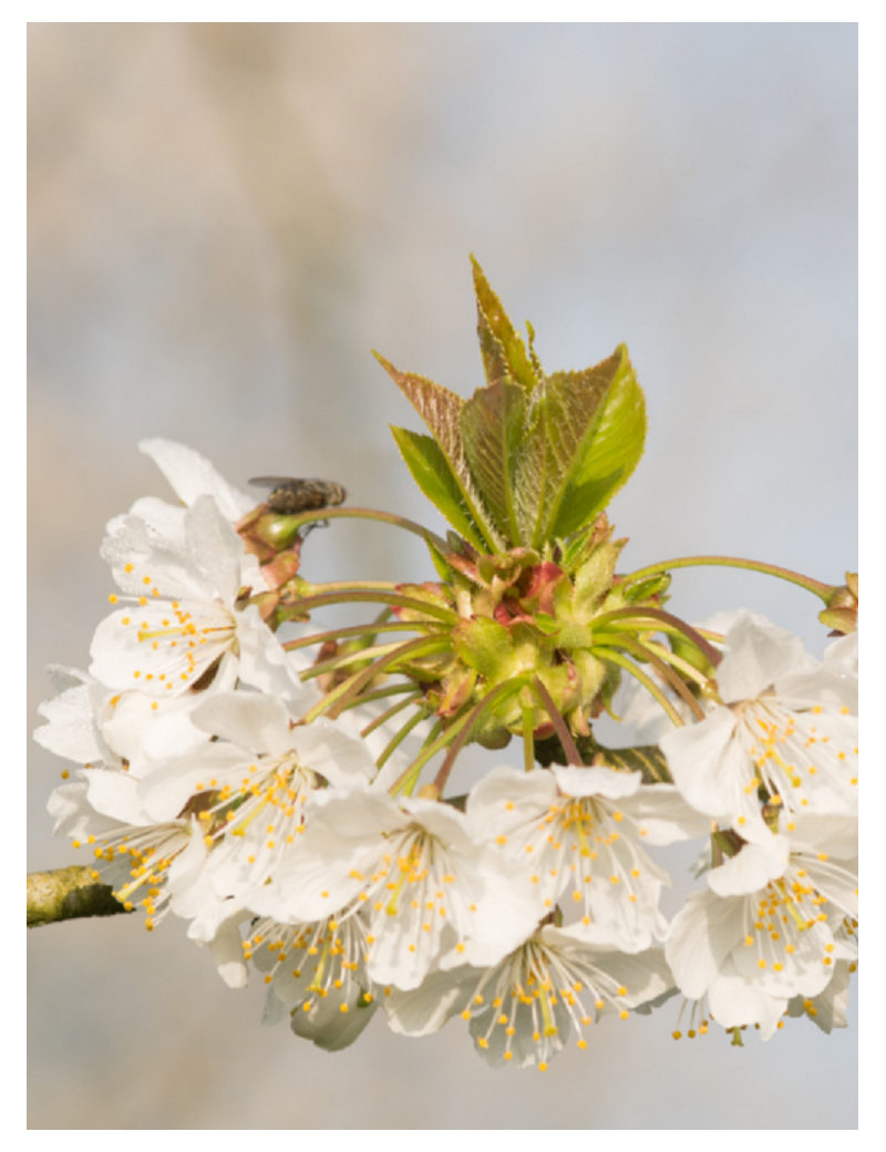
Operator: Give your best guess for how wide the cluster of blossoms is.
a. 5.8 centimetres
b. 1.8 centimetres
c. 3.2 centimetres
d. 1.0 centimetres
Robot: a. 5.8 centimetres
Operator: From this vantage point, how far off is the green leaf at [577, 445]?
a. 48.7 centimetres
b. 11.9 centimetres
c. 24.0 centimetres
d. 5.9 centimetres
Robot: b. 11.9 centimetres
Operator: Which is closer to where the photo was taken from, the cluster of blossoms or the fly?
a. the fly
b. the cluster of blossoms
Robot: b. the cluster of blossoms
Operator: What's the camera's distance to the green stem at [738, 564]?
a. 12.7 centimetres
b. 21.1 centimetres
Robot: a. 12.7 centimetres
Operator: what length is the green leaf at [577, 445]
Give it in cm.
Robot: 1.6 centimetres
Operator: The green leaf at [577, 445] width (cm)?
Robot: 0.8 centimetres
